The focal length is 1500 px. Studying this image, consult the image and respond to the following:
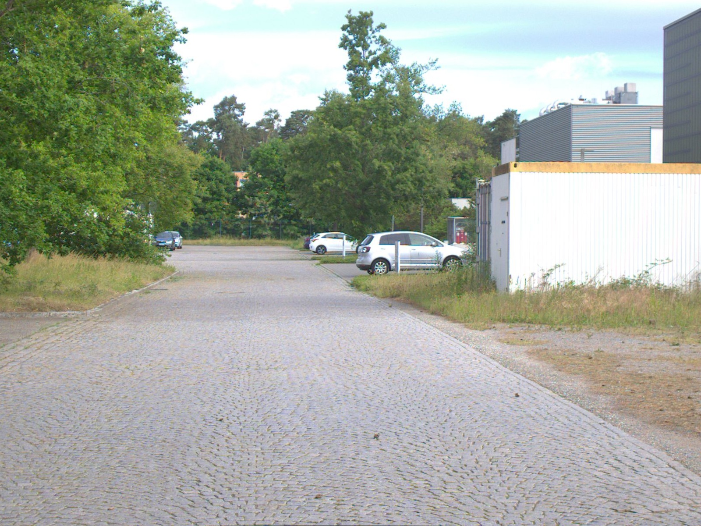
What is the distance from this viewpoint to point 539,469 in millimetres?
9734

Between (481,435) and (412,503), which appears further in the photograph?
(481,435)

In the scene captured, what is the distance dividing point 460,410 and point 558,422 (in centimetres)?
101

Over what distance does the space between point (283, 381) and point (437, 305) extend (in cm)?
1470

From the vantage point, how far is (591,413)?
12.8m

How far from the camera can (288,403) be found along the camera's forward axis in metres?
13.3

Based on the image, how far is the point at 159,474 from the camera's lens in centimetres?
954

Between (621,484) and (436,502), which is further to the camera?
(621,484)

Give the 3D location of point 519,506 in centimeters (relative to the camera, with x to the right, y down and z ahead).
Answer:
(96, 137, 853)

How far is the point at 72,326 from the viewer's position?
80.9 feet

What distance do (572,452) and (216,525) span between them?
340 centimetres

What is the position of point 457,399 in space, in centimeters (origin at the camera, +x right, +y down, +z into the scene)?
(96, 123, 1355)

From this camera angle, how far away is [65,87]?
25.9 meters

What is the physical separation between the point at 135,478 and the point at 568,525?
9.12 ft

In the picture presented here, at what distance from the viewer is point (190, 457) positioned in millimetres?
10123

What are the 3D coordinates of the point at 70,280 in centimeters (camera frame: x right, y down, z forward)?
(-667, 41, 3563)

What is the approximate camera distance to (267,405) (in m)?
13.1

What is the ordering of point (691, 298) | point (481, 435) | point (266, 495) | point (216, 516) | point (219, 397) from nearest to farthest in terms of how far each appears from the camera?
point (216, 516), point (266, 495), point (481, 435), point (219, 397), point (691, 298)

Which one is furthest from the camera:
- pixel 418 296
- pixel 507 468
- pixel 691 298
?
pixel 418 296

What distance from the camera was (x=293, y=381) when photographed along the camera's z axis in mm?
15206

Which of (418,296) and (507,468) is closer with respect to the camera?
(507,468)

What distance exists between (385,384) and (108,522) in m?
7.24

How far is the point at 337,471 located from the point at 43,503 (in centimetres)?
201
